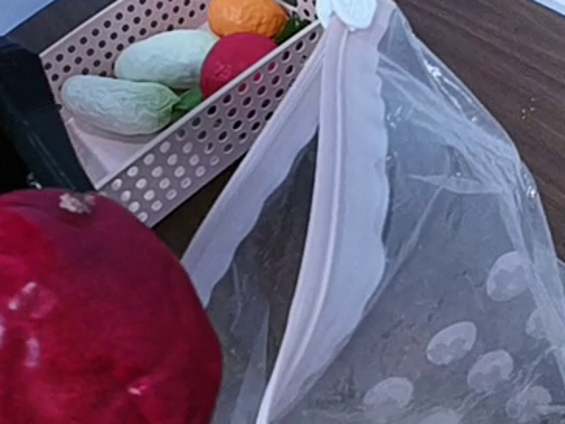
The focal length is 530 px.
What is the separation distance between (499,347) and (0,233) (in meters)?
0.262

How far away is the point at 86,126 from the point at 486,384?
43.7 centimetres

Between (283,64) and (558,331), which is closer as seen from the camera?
(558,331)

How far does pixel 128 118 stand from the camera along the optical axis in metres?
0.451

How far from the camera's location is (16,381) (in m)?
0.066

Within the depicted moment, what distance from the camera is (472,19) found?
1.599 ft

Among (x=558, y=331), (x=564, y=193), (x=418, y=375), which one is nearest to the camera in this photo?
(x=418, y=375)

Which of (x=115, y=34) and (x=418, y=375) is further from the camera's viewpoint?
(x=115, y=34)

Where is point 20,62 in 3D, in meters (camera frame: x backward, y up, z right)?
(-0.134, 0.042, -0.075)

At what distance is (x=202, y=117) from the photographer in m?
0.379

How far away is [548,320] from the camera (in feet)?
0.915

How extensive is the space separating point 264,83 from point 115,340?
0.353 metres

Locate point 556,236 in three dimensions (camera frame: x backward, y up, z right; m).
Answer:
(-0.345, -0.020, 0.197)

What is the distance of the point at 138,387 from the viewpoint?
0.073 meters

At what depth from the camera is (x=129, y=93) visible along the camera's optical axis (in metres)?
0.449

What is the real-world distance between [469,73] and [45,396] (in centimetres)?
45.8

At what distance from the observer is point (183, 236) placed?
0.415m

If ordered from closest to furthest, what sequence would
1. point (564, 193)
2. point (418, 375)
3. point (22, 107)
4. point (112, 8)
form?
point (22, 107) < point (418, 375) < point (564, 193) < point (112, 8)

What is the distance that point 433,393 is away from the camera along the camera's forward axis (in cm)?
25.7

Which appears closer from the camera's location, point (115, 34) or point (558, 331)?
point (558, 331)

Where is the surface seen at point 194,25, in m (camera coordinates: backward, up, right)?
(-0.560, 0.209, -0.098)

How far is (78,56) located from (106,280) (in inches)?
18.92

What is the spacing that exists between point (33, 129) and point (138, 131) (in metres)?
0.349
